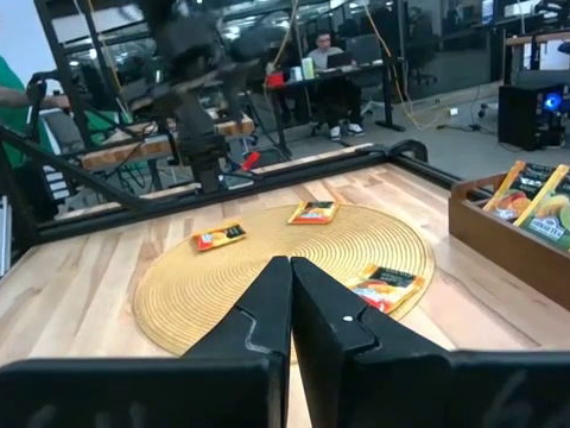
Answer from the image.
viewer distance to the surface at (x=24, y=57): 3.23 metres.
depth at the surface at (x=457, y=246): 0.46 metres.
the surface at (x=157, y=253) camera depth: 0.58 metres.
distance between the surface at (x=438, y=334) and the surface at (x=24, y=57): 4.07 metres.
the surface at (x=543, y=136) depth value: 3.07 metres.
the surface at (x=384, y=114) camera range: 4.60 metres.
